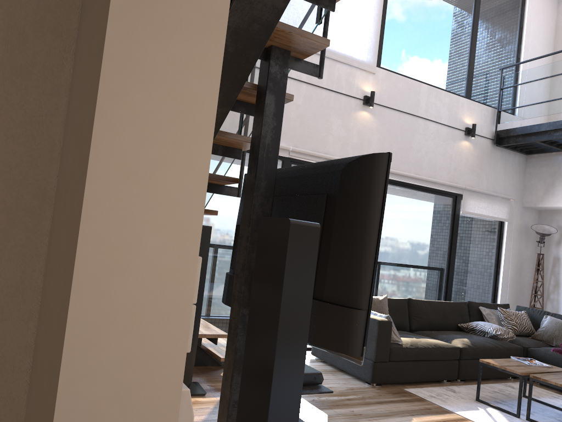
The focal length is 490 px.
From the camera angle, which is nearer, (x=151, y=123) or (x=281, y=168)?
(x=151, y=123)

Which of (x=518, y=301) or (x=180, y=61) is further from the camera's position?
(x=518, y=301)

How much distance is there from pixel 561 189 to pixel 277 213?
5744 millimetres

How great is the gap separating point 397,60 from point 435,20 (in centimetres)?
88

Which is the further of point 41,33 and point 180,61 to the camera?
point 41,33

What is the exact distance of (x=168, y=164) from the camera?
0.53m

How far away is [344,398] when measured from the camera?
3.79m

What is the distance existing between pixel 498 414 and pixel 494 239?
11.6 feet

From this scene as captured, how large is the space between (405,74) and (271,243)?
18.0 ft

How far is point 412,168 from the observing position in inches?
235

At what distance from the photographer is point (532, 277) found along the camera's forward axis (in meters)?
7.15

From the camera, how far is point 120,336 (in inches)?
19.9

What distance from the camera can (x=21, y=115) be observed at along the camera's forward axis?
2.65ft

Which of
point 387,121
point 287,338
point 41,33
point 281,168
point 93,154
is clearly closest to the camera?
point 93,154

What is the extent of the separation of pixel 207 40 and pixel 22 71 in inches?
17.3

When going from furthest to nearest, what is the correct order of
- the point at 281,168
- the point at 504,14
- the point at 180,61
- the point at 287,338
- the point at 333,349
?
the point at 504,14, the point at 281,168, the point at 333,349, the point at 287,338, the point at 180,61

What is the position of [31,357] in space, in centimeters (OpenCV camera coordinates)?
(-42, 23, 82)

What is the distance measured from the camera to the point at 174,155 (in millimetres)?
529

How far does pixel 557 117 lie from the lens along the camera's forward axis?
7.12 meters

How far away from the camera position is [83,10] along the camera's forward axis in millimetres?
793

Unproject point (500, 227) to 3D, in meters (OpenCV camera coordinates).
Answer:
(3.11, 0.12, 6.89)

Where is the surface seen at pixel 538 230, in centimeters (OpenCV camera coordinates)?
(363, 17, 688)

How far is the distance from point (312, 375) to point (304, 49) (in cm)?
142
